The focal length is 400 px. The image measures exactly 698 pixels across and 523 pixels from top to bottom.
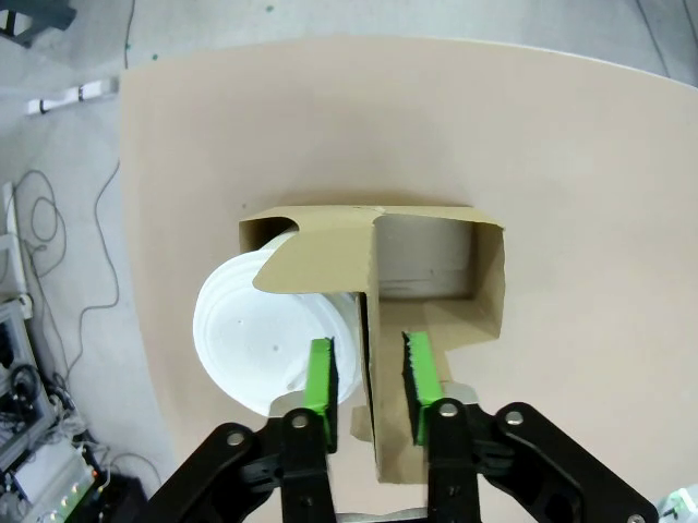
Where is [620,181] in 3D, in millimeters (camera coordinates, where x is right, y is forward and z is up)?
(266, 318, 84)

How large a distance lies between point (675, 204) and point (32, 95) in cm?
204.6

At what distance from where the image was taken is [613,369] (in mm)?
364

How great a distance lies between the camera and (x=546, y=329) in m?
0.358

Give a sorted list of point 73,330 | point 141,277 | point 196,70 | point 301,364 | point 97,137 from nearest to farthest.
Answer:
point 301,364
point 196,70
point 141,277
point 97,137
point 73,330

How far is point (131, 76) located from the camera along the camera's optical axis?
1.052 ft

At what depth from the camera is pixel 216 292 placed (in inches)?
7.02

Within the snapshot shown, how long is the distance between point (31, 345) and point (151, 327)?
5.663 ft

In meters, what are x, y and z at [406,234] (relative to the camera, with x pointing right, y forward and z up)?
(0.050, 0.341, 0.028)

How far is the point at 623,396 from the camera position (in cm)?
37.2

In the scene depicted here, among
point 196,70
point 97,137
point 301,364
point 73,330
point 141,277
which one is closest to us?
point 301,364

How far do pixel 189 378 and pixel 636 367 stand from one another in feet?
1.660

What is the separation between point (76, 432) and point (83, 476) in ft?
1.003

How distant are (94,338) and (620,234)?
173.9 cm

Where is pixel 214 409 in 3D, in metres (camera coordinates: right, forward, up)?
(-0.148, 0.399, -0.156)

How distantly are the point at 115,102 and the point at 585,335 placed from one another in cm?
153.3

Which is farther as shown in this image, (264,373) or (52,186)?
(52,186)

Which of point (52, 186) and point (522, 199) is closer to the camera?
point (522, 199)

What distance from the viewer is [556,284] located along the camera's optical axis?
1.137 ft

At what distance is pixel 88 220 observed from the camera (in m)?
1.291

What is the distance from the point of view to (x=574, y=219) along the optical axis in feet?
1.086

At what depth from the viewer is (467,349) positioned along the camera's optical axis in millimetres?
366

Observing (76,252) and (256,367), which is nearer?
(256,367)
